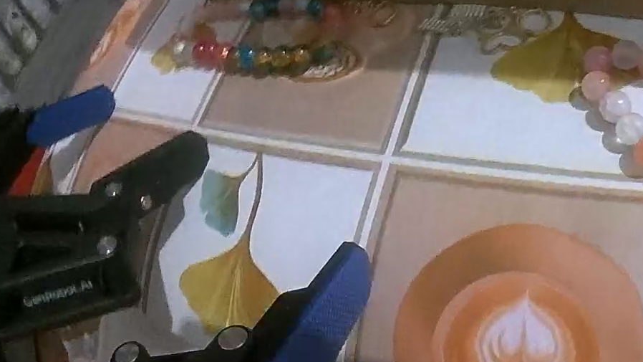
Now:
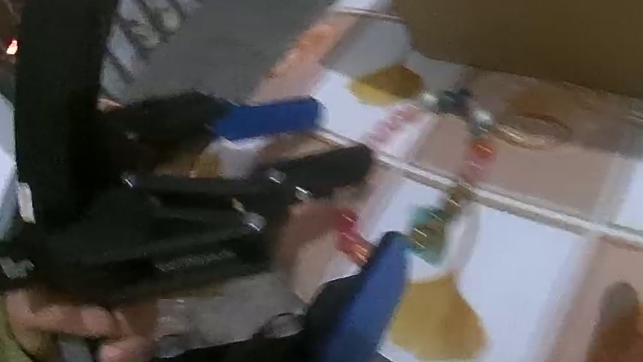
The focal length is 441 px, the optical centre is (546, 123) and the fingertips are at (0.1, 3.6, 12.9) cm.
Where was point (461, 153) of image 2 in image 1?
[245, 103]
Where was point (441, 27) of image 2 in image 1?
out of view
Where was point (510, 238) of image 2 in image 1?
[299, 188]
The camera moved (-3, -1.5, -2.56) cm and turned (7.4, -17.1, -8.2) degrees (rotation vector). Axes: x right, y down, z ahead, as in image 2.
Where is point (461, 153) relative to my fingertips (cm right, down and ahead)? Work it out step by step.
In image 1: (245, 103)
Lens distortion: too large to triangulate
Depth by eye ≈ 20.0 cm
Right of the camera = (x − centre x) × depth ÷ focal length = (461 − 546) × 20.0 ÷ 441 = -3.9 cm
Down from the camera = (y − centre y) × depth ÷ focal length = (153 − 123) × 20.0 ÷ 441 = 1.4 cm
From the fingertips = (right, down, depth) − fingertips = (-3.9, 1.4, 20.0) − (0.1, 3.6, 12.9) = (-4.0, -2.2, 7.1) cm
Would closing now pinch that exact spot? no
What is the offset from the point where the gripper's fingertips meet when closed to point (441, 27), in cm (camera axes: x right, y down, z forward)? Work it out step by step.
In image 1: out of view, so can't triangulate
Depth by eye ≈ 22.0 cm
Right of the camera ≈ -5.4 cm
Down from the camera ≈ -5.0 cm
From the fingertips = (right, down, depth) − fingertips = (-5.4, -5.0, 22.0) − (0.1, 3.6, 12.9) = (-5.5, -8.6, 9.1) cm
Would closing now pinch that exact spot? no
